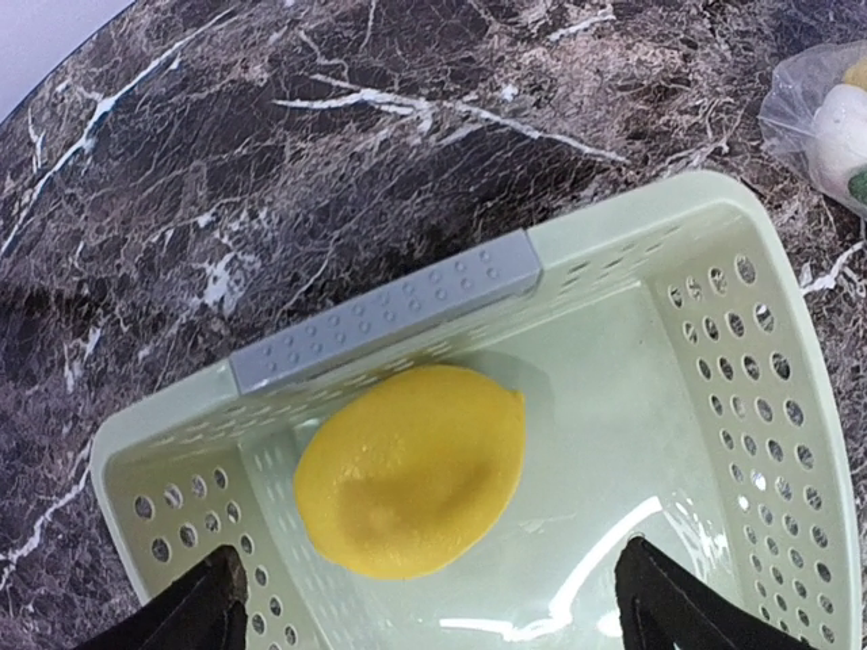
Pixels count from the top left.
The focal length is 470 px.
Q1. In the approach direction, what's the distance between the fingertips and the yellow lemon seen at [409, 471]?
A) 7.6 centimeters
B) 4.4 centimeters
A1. B

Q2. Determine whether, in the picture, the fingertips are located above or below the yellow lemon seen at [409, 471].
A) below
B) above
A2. A

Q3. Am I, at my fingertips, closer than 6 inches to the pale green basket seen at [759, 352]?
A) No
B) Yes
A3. B

